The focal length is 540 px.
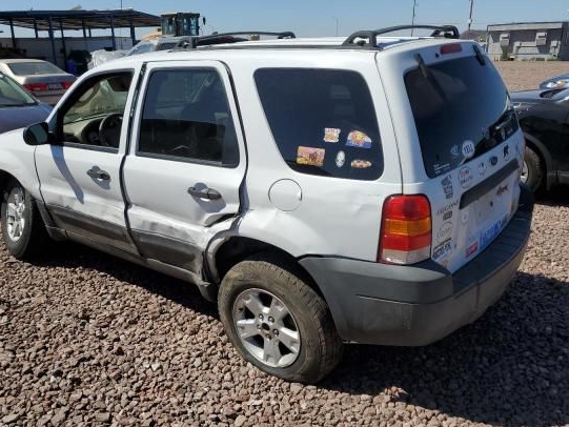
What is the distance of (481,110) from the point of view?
118 inches

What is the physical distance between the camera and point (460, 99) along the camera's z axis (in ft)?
9.32

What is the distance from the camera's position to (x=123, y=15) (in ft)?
113

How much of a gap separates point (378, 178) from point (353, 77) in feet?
1.59

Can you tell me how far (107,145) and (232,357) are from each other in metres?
1.64

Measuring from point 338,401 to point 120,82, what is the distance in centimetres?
243

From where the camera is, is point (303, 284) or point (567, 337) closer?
point (303, 284)

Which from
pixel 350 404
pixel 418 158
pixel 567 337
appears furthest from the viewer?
pixel 567 337

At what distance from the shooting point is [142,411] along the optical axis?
2833 millimetres

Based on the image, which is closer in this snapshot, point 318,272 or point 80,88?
point 318,272

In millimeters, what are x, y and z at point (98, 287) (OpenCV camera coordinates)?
(-1473, 587, 4241)

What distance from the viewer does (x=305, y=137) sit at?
2690 mm

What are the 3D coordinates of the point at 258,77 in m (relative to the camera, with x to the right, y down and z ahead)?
(-0.14, -0.71, 2.85)

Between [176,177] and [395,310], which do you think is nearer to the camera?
[395,310]

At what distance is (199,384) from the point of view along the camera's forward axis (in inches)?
121

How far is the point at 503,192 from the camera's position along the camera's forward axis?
10.5ft

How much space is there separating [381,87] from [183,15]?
1232 inches

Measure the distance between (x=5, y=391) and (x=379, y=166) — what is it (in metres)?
2.39

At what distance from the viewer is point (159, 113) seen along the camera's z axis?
3.34m

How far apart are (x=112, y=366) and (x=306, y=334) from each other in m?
1.26

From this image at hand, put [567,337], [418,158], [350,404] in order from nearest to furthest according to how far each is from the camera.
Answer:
[418,158]
[350,404]
[567,337]

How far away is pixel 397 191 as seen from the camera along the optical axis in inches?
95.3

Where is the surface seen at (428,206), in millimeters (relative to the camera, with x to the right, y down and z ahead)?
(640, -30, 2441)
